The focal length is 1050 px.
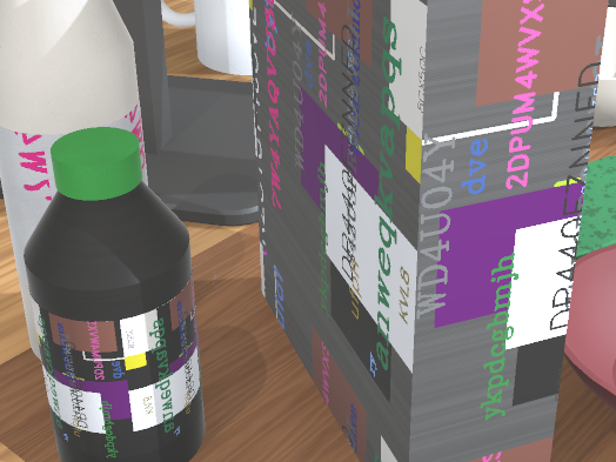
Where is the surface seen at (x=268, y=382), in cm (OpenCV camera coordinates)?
(-1.7, 6.5, 45.5)

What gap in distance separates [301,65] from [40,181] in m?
0.115

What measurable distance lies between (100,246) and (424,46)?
13.8cm

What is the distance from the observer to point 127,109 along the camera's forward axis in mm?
418

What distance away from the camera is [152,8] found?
0.583 m

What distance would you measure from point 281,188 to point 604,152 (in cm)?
27.0

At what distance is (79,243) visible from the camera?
1.175 feet

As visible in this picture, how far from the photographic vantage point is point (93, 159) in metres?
0.353

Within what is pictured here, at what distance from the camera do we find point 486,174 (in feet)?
1.019

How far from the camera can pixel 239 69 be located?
74.2 centimetres

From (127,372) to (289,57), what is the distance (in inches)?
5.14

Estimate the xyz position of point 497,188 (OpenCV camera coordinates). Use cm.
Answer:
(5.7, -1.3, 31.5)

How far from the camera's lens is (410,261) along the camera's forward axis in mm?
322

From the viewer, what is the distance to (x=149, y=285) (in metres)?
0.364

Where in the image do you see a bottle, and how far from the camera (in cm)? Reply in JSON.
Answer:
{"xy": [115, 316], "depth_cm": 36.4}
